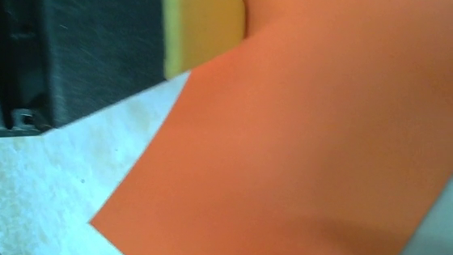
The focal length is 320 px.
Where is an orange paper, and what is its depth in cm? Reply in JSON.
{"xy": [297, 162], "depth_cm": 10.7}
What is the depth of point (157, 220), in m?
0.17
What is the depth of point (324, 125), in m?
0.10
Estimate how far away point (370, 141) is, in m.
0.09
